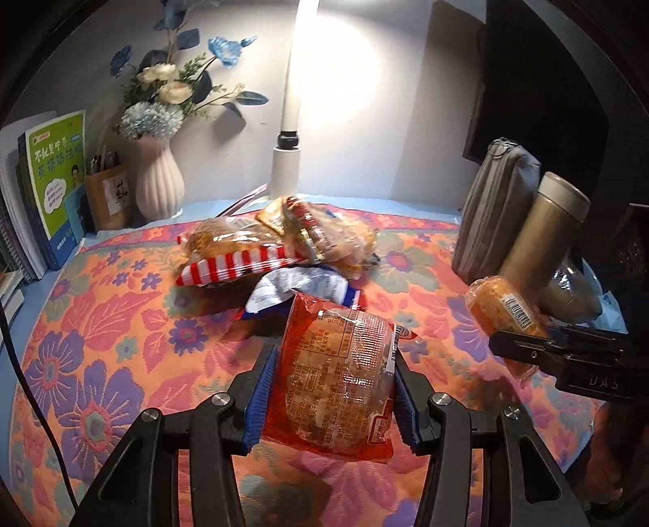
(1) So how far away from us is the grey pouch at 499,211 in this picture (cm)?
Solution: 23.8 centimetres
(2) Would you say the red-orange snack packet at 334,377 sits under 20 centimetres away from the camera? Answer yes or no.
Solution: yes
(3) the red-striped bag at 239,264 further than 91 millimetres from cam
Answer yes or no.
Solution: yes
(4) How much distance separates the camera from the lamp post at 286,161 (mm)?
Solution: 371 millimetres
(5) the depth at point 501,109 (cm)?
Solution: 32.4 centimetres
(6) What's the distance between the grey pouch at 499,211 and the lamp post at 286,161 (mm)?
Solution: 323 millimetres
